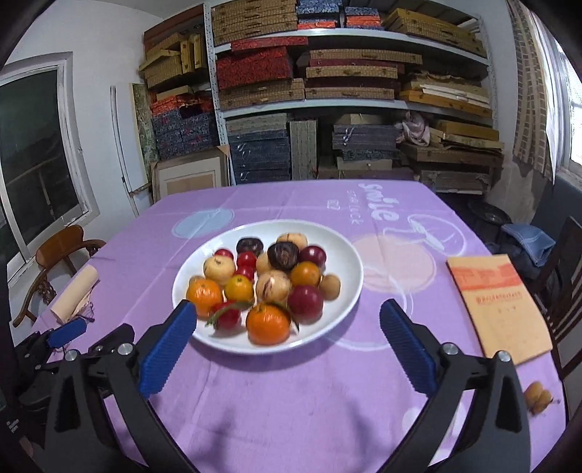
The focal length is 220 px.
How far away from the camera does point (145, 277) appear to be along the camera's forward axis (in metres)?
0.355

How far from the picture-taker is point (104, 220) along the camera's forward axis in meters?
1.085

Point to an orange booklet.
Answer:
[498,306]

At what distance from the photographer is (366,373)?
0.610 ft

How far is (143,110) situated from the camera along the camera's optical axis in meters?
1.221

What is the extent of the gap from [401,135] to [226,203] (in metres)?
1.262

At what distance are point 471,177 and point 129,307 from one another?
5.635ft

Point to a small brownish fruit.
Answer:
(537, 397)

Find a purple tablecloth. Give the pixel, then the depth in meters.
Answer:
(291, 400), 0.172 meters

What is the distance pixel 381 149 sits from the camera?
3.945 ft

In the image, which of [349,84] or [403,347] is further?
[349,84]

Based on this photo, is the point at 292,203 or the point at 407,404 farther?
the point at 292,203

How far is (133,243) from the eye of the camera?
474 millimetres

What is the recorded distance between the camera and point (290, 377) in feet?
0.636

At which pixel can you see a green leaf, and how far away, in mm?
[288, 313], 217 mm

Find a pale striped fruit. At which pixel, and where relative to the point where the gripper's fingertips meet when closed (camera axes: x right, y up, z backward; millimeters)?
[273,287], offset (-18, -19, -125)

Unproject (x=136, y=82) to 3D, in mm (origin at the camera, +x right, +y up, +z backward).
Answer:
(-1141, 1185, -1075)

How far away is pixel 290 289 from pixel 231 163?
4.247 feet

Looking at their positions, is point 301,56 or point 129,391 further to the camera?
point 301,56

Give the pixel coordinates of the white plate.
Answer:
(349, 255)

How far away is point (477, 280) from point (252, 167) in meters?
1.376

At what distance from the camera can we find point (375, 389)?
168 millimetres

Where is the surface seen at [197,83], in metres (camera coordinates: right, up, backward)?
(-0.745, 1.294, -1.409)
